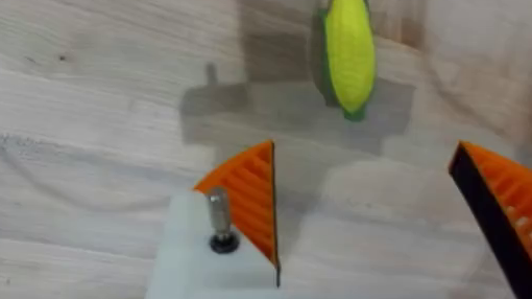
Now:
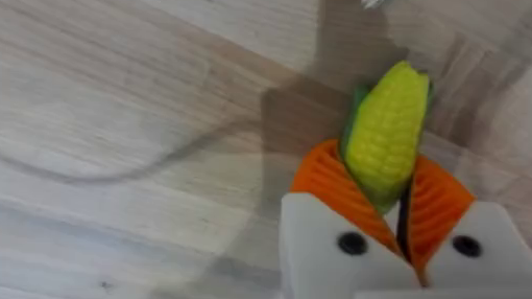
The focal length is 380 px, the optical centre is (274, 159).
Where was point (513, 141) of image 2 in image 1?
[445, 37]
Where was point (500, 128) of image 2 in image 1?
[432, 28]
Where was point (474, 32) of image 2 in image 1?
out of view
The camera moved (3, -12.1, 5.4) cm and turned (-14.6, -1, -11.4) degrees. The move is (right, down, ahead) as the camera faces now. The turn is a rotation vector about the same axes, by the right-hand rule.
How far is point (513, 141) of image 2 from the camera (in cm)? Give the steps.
Same point in image 1: (445, 37)
Lens distortion: small
Corrected for the turn = (445, 37) rotated by (14.6, 1, 11.4) degrees = (507, -39)
Shift in y = -39 - 141 = -180 px
Pixels from centre = -39 - 159 = -198 px
Depth = (focal length * move down - pixels from centre * move ahead) / shift = (380 * (-12.1) - (-198) * 5.4) / (-180) = (-4598 - (-1069.2)) / (-180) = -3528.8 / (-180) = 19.6 cm
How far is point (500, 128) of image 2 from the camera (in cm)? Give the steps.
Same point in image 1: (432, 28)
Lens distortion: small
Corrected for the turn = (432, 28) rotated by (14.6, 1, 11.4) degrees = (496, -53)
Shift in y = -53 - 128 = -181 px
Pixels from centre = -53 - 159 = -212 px
Depth = (focal length * move down - pixels from centre * move ahead) / shift = (380 * (-12.1) - (-212) * 5.4) / (-181) = (-4598 - (-1144.8)) / (-181) = -3453.2 / (-181) = 19.1 cm
